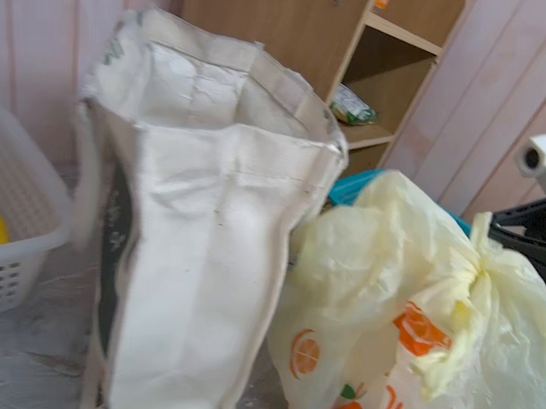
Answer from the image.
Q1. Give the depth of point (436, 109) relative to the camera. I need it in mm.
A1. Maybe 722 millimeters.

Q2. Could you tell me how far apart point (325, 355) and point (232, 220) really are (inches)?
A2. Roughly 5.2 inches.

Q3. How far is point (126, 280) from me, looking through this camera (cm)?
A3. About 20.0 centimeters.

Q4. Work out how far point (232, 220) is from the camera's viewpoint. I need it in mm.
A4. The camera is 237 millimeters from point (232, 220).

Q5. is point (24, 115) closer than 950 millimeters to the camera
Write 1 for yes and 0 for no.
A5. 1

